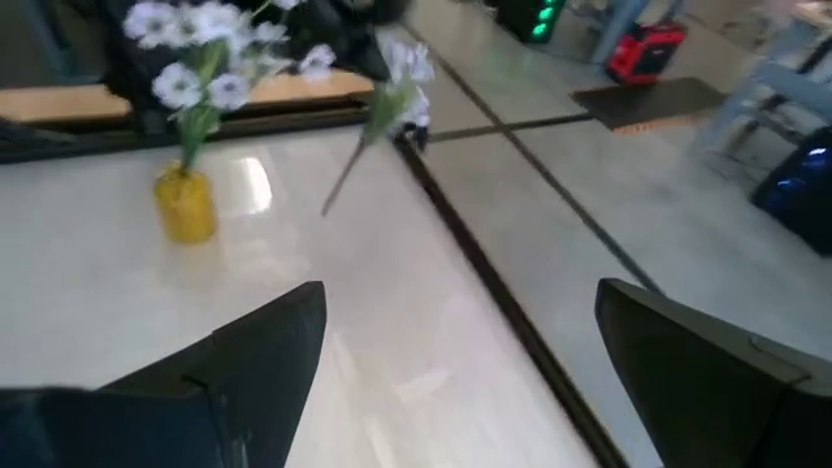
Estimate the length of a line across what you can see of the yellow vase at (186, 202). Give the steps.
Real span ≈ 6.0 cm
Opposite edges: (158, 207), (210, 198)
Span in pixels = sqrt((210 - 158)^2 + (207 - 198)^2) = 53 px
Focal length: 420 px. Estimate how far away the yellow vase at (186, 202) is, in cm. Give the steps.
Depth = focal length * real span / span in pixels = 420 * 6.0 / 53 = 47.5 cm
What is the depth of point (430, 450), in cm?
42.4
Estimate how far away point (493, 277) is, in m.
0.56
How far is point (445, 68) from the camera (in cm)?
272.2
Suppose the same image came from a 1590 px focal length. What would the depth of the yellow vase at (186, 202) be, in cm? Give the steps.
Depth = focal length * real span / span in pixels = 1590 * 6.0 / 53 = 180.0 cm
